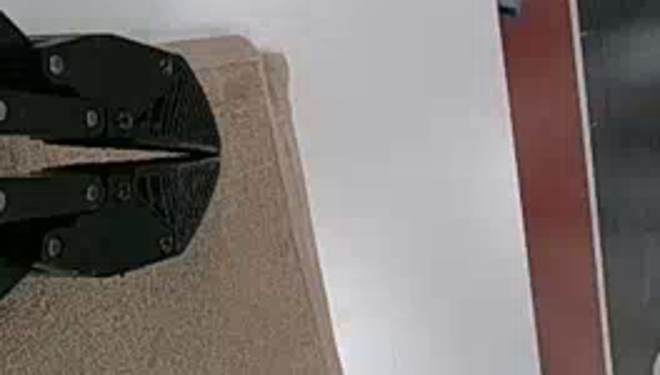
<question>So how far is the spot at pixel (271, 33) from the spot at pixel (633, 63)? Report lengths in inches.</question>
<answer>154.9 inches</answer>
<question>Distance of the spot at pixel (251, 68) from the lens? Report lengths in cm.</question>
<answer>28.4 centimeters</answer>
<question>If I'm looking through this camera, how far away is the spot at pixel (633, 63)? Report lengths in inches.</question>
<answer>137.7 inches</answer>
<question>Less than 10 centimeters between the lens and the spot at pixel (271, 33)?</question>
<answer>No</answer>
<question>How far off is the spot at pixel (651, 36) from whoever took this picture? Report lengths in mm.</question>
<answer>3861 millimeters</answer>
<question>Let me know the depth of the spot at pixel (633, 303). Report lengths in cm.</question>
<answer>361.0 centimeters</answer>
